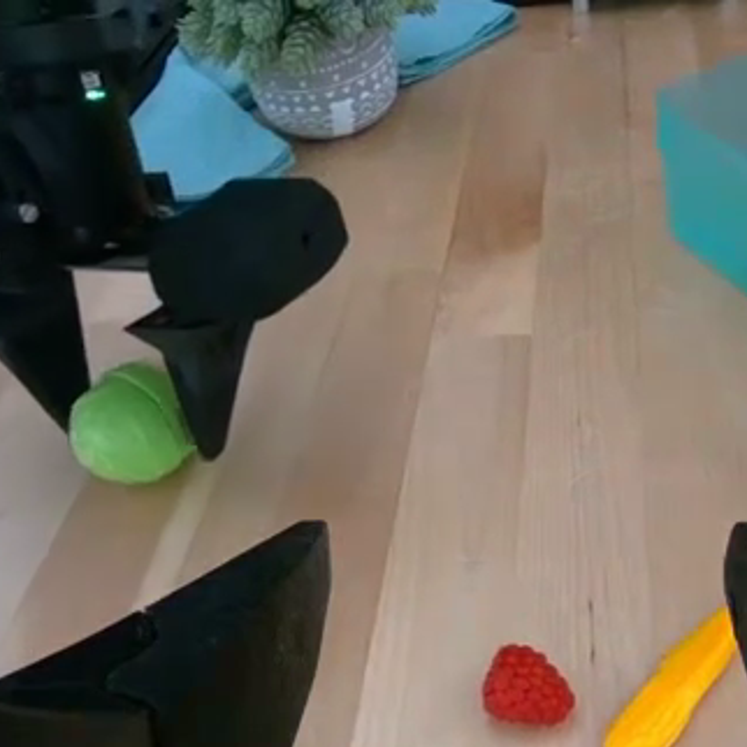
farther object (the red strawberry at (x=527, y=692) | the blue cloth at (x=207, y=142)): the blue cloth
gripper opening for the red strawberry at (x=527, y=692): 2.5 cm
